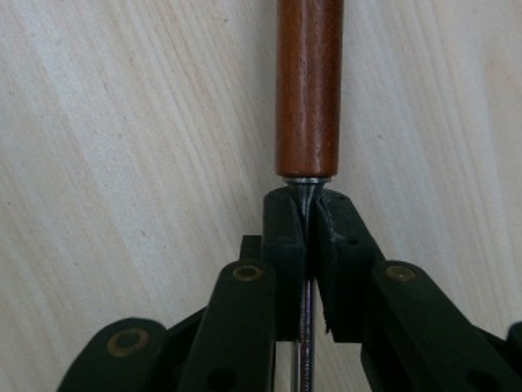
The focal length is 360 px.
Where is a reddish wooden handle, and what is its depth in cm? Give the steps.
Position in the image: (310, 18)
Edges: (277, 87), (339, 89)
Apparent size = √((339 - 277)² + (89 - 87)²) = 62 px
Physical size ≈ 1.5 cm
Depth = focal length × physical size / apparent size = 360 × 1.5 / 62 = 8.7 cm
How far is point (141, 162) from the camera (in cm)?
11.0
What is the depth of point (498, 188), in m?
0.123
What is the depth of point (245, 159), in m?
0.113
